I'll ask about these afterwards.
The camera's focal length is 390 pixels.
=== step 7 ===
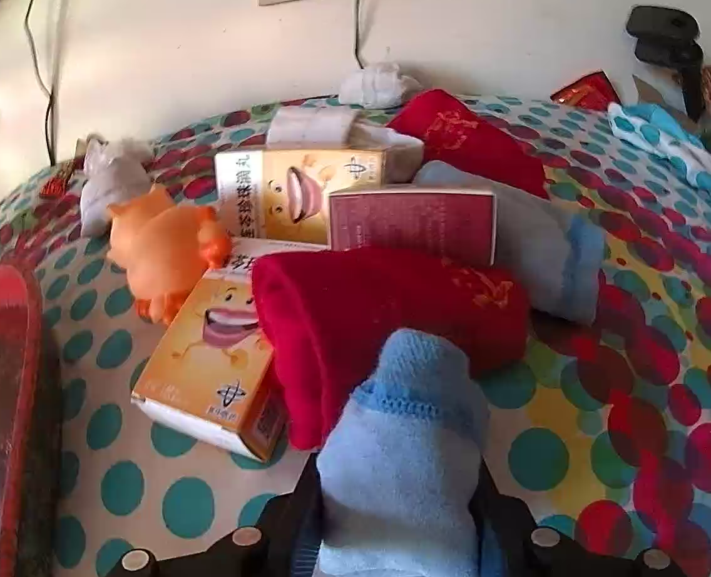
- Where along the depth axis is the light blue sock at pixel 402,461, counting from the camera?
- 79 mm.
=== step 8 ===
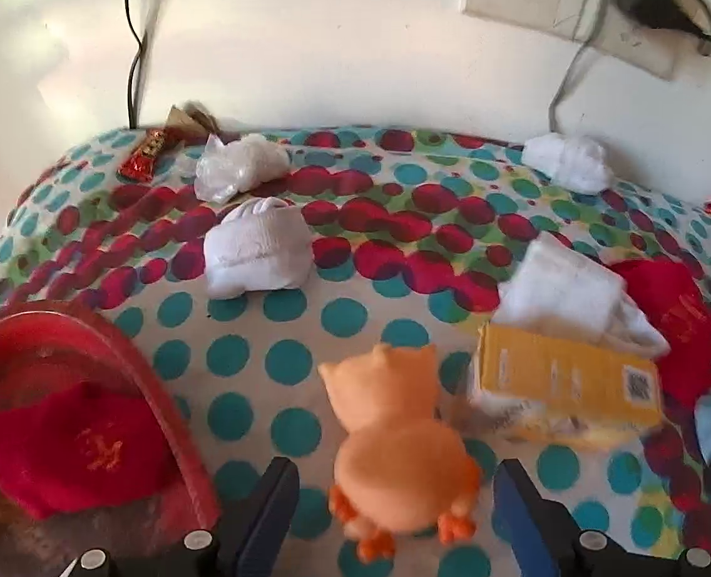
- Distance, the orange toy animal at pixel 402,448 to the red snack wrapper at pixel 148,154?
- 315 mm.
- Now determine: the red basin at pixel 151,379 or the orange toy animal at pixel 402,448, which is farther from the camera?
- The red basin.
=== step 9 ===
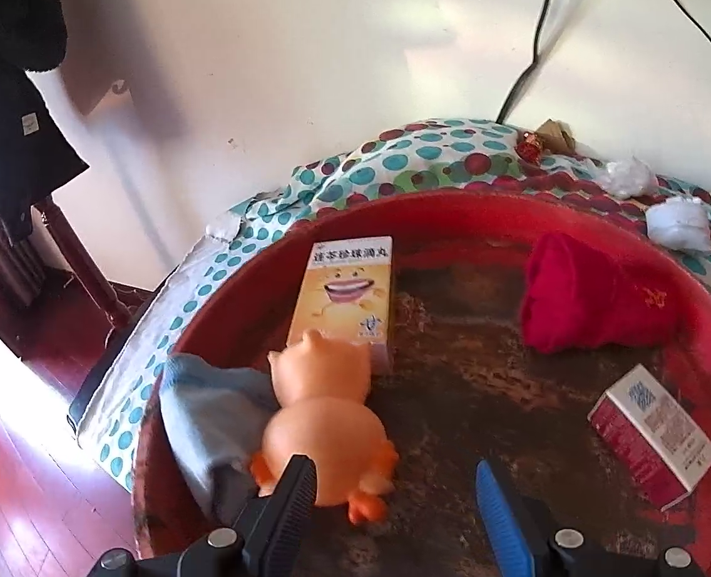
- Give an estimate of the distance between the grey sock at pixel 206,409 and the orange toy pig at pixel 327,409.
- 53 mm.
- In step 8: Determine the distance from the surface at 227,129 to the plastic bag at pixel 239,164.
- 115 mm.
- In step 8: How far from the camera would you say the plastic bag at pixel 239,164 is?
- 245 mm.
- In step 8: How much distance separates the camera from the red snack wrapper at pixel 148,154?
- 290 mm.
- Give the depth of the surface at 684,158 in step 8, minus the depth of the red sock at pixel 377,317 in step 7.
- 149 mm.
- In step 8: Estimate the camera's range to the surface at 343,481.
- 124 mm.
